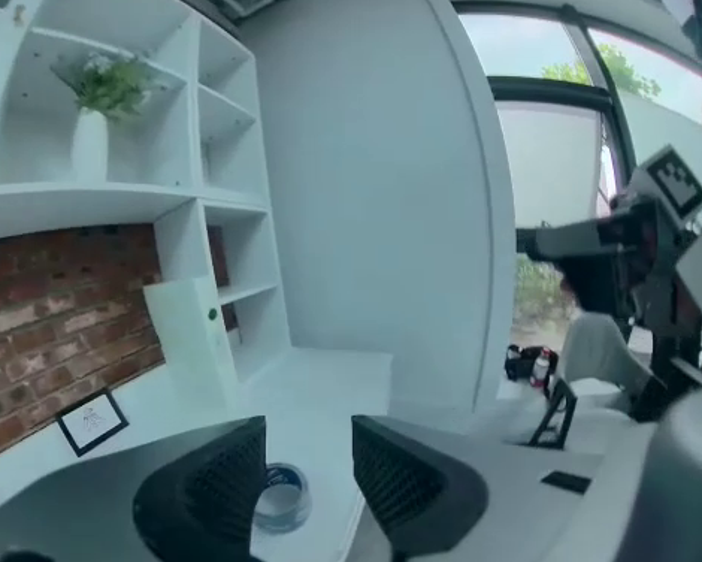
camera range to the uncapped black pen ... Uncapped black pen not visible
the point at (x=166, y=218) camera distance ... 47.2 centimeters
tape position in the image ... (x=281, y=498)
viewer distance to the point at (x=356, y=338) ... 107.8 centimeters
